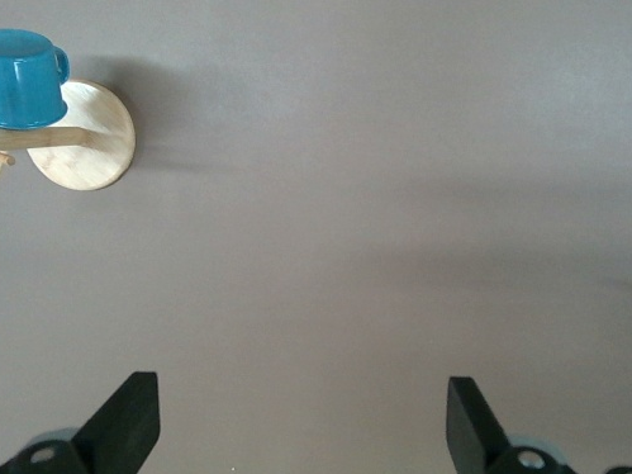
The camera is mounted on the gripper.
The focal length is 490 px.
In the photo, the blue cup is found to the left of the gripper.
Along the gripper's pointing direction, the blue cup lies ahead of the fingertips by 281 millimeters.
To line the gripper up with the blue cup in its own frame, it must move 169 millimeters up.
